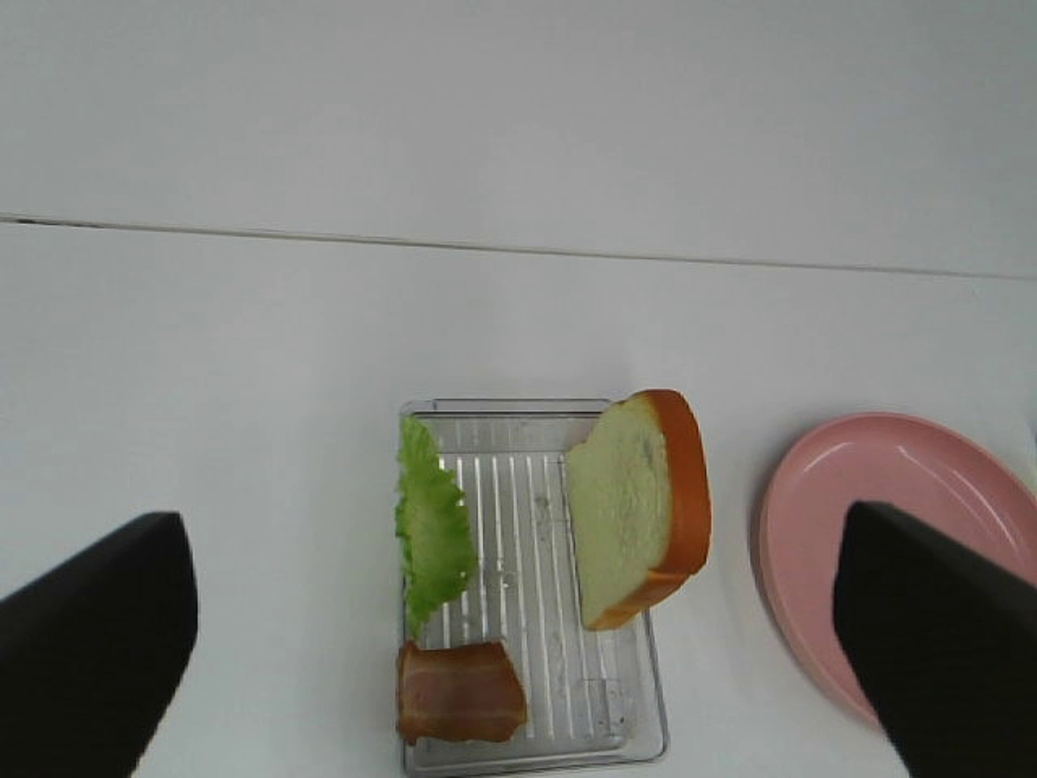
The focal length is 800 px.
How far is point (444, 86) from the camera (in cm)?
65.9
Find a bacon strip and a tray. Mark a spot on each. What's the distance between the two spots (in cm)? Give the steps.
Bacon strip: pixel (459, 692), depth ≈ 43.6 cm
Tray: pixel (592, 688), depth ≈ 45.4 cm
Gap in the image plane ≈ 7.4 cm
Depth gap = 45.4 − 43.6 = 1.8 cm
Total distance = √(gap in the image plane² + depth gap²) = √(7.4² + 1.8²) = 7.6 cm
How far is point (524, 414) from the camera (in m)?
0.480
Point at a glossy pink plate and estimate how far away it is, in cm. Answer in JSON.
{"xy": [909, 462], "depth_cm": 55.2}
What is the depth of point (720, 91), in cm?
71.4
